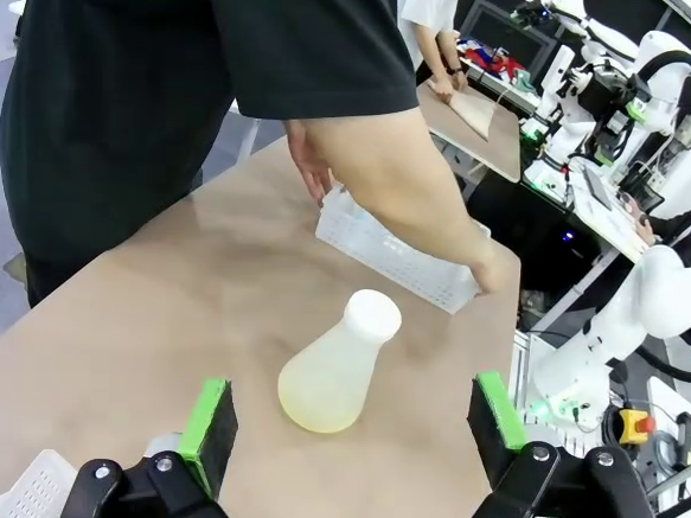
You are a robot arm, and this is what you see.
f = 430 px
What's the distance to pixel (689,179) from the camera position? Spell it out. three hundred thirty-two centimetres
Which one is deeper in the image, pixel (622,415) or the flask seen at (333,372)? pixel (622,415)
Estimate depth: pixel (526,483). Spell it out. nine centimetres
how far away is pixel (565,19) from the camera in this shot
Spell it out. one hundred forty-seven centimetres
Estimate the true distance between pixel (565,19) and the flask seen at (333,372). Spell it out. one hundred eighty-four centimetres
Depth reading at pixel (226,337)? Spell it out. fifty centimetres
